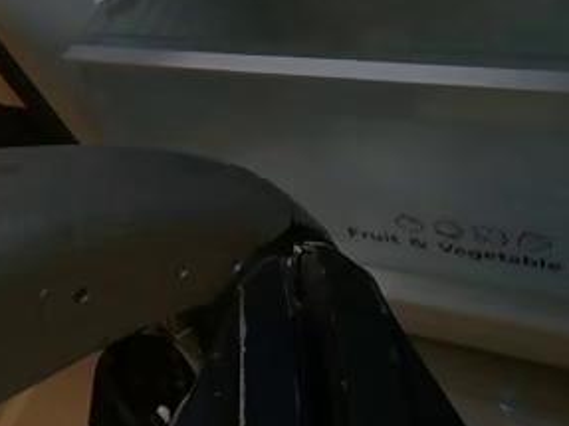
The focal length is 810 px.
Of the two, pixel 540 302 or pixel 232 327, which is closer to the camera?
pixel 232 327

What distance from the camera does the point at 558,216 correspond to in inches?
14.86

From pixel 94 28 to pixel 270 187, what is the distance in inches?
6.77

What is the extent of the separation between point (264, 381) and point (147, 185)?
0.701 ft

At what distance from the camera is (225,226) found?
0.31 m

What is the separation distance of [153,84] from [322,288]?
33.0cm

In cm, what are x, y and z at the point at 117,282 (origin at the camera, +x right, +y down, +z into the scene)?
(-5.9, 2.4, 27.9)

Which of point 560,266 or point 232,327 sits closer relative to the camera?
point 232,327

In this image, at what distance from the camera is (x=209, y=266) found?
30.9 centimetres

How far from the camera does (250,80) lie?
37.2 cm

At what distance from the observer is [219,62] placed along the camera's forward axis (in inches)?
14.77

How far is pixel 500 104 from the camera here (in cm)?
32.7

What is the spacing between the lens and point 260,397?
0.08 meters

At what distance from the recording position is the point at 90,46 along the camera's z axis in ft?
1.33

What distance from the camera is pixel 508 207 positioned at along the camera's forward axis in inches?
15.16

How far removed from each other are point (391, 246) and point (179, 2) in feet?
0.59

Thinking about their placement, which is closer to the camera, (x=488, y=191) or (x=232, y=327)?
(x=232, y=327)

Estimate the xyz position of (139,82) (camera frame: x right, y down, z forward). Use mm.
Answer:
(-77, -69, 409)

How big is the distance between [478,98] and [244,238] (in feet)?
0.37

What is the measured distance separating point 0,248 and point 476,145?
21.1 centimetres

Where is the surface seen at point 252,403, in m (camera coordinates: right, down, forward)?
(-0.003, 0.018, 0.079)
